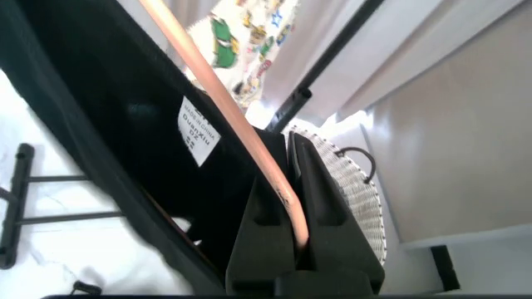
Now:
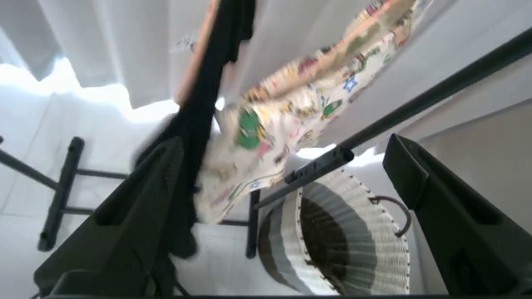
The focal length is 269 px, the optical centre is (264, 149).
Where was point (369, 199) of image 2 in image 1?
[335, 154]
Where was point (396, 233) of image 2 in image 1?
[364, 181]
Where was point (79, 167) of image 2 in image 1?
[32, 174]
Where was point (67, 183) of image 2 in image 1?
[21, 192]
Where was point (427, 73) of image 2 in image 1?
[367, 28]
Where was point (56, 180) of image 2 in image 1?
[8, 190]
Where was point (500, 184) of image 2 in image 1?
[446, 129]
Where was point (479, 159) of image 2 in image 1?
[425, 111]
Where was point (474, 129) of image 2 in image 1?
[416, 85]
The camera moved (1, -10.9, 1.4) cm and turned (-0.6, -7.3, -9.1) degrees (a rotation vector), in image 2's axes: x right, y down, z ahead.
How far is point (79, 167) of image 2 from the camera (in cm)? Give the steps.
Match in image 1: (32, 174)
Lens distortion: too large to triangulate
Estimated depth ≈ 100.3 cm
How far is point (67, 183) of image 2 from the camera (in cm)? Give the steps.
Match in image 1: (21, 192)
Lens distortion: too large to triangulate
Estimated depth ≈ 95.3 cm
